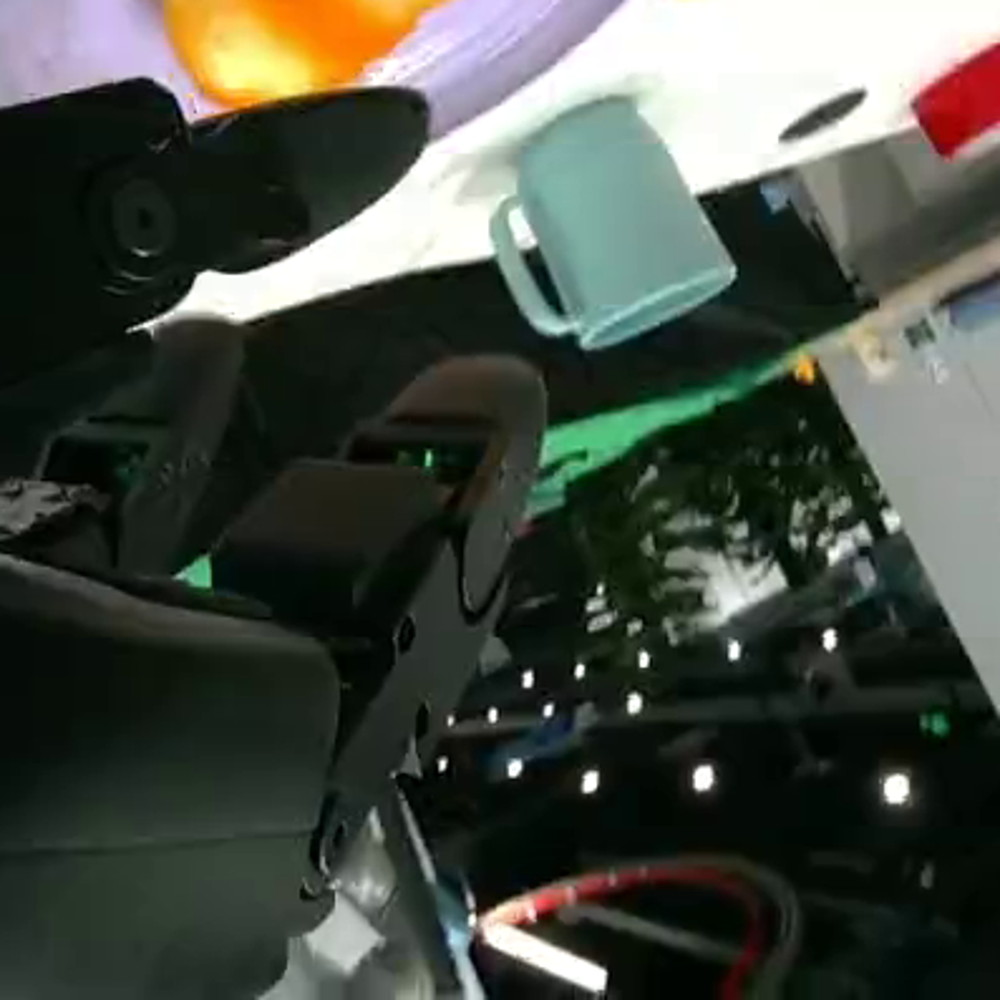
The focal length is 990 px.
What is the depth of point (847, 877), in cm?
376.8
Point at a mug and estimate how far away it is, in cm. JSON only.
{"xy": [633, 250], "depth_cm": 43.3}
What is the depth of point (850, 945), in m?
3.573
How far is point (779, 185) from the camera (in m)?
1.158
